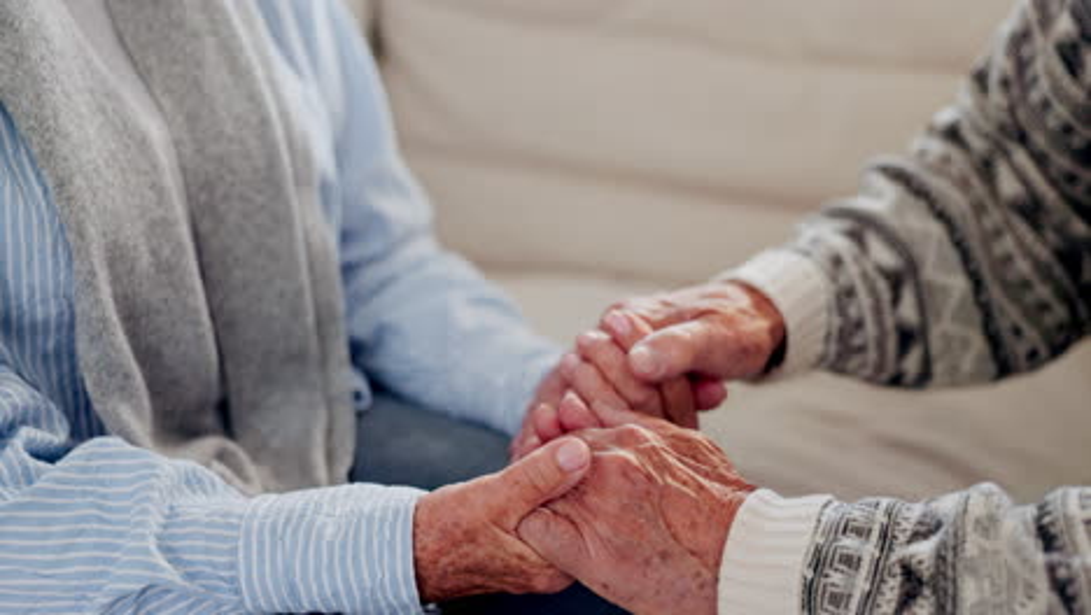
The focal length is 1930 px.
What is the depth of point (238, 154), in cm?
119.9
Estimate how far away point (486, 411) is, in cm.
132.4
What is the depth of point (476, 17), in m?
1.671
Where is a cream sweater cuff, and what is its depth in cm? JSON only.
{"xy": [791, 301], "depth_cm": 132.2}
